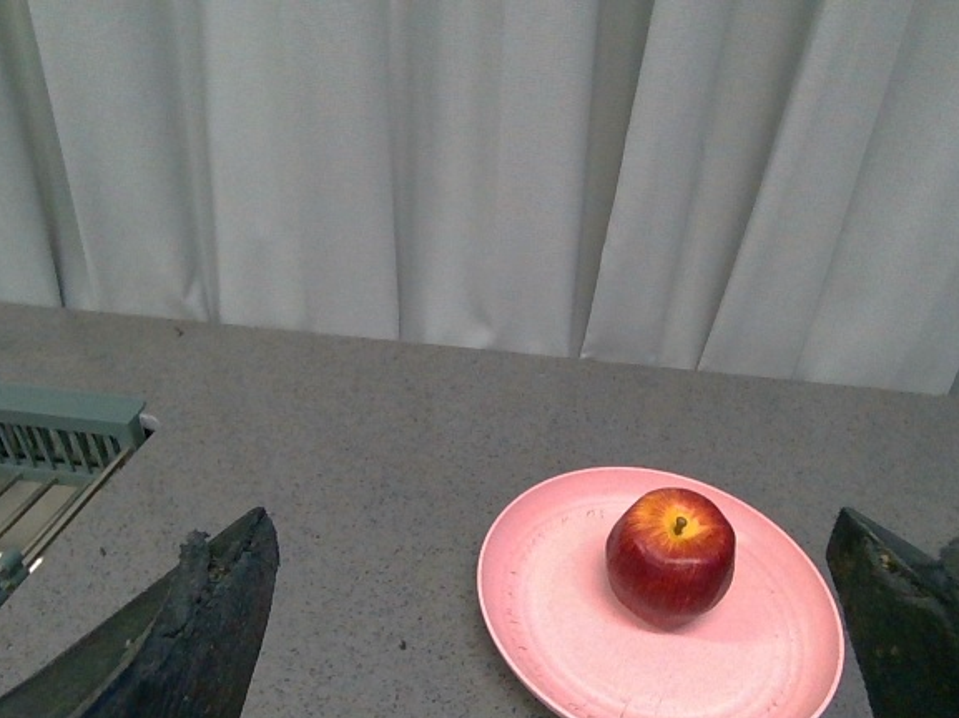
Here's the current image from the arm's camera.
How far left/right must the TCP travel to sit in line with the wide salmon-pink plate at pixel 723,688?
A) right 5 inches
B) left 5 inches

A

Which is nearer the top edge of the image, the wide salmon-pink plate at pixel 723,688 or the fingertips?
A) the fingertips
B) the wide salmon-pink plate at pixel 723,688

A

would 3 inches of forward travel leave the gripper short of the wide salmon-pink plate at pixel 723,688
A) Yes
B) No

A

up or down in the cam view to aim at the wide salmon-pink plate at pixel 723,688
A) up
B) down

B

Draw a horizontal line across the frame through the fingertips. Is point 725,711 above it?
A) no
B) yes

A

